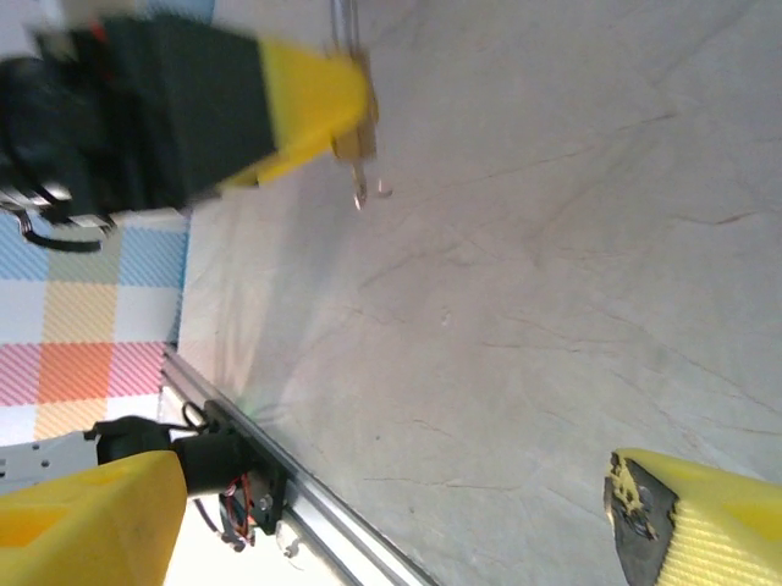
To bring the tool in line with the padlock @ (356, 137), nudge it left.
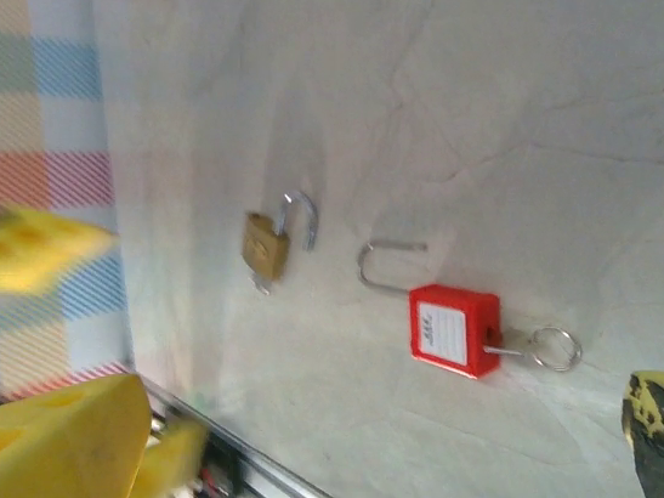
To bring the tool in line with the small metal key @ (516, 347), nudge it right.
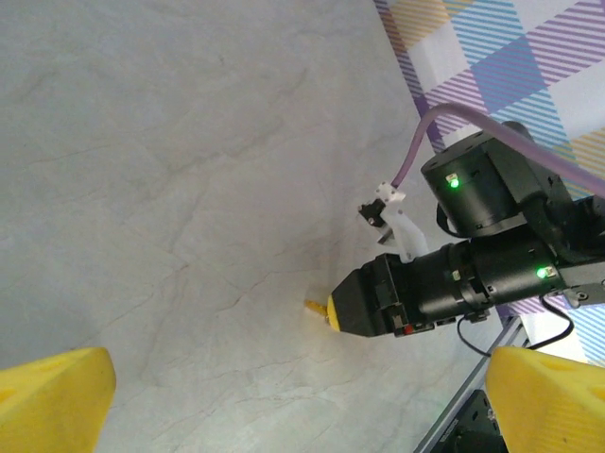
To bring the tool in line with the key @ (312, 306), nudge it right.
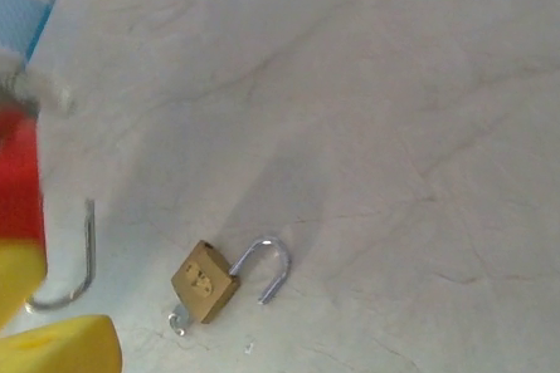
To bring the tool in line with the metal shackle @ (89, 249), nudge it left.
